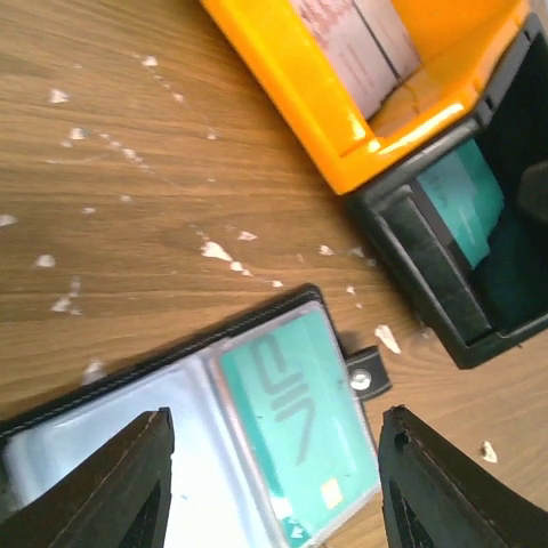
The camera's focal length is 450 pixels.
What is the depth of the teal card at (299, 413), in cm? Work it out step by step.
True size ≈ 8.8 cm
Edge pixels: (269, 331), (338, 517)
Apparent size = √((338 − 269)² + (517 − 331)²) = 198 px
Distance = focal length × true size / apparent size = 450 × 8.8 / 198 = 20.0 cm
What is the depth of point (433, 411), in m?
0.266
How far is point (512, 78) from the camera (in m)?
0.223
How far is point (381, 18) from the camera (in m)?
0.277
